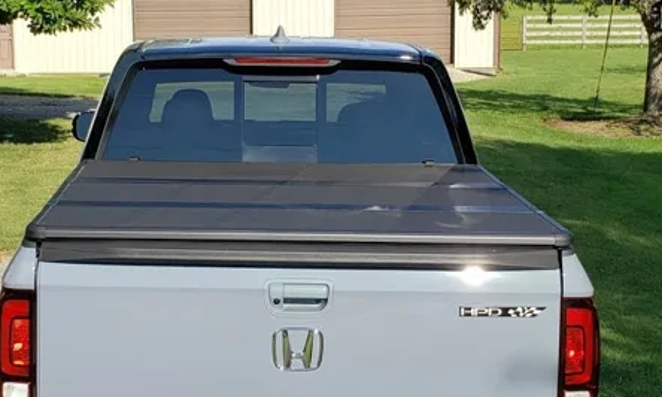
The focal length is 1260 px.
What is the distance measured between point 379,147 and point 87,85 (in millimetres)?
24357

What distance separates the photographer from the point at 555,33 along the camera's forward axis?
4801 centimetres

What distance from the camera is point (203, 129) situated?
5676 millimetres

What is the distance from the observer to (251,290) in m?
3.71

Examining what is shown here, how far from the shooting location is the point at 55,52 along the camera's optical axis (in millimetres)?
32911

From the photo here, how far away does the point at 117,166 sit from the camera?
518cm

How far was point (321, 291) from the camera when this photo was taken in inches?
147

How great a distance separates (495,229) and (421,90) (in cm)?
194

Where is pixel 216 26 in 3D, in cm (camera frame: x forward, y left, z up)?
(3297, 298, 449)

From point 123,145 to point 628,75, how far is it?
97.1 ft

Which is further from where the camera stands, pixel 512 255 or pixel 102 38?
pixel 102 38

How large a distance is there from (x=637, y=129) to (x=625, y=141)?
4.79ft

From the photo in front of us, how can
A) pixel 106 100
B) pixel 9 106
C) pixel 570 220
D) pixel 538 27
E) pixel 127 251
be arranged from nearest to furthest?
pixel 127 251 < pixel 106 100 < pixel 570 220 < pixel 9 106 < pixel 538 27

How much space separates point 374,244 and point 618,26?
4762cm

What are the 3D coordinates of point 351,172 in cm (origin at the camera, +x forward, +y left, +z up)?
(516, -8, 11)

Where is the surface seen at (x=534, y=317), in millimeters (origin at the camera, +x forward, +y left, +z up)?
(3749, -607, -354)

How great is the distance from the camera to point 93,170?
506 cm

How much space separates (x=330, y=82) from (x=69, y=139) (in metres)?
13.6

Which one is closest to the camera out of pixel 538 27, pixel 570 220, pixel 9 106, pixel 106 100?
pixel 106 100

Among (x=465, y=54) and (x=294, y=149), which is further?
(x=465, y=54)

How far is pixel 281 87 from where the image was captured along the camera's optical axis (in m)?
5.77

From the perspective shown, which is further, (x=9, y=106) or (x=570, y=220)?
(x=9, y=106)

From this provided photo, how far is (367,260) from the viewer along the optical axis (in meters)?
3.75
